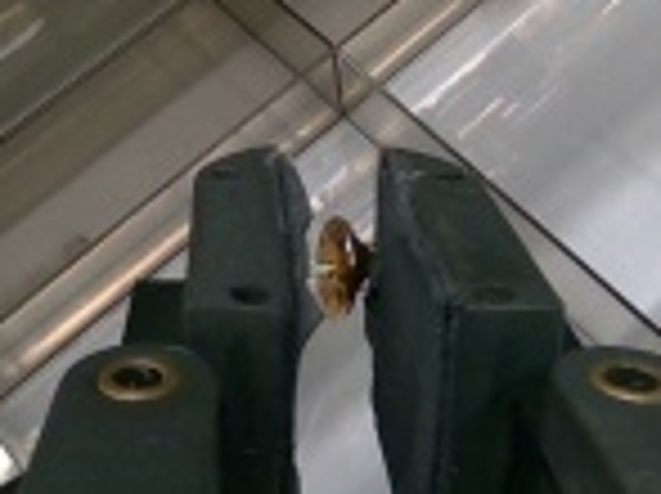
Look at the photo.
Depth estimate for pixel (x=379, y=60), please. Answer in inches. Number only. 6.4
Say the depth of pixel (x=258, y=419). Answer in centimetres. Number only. 7.9
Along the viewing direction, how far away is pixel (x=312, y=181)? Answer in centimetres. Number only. 15.4
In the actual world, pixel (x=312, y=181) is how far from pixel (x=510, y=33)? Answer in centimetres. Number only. 4.1
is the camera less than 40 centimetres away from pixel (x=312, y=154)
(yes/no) yes
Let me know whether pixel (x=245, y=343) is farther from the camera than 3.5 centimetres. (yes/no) yes
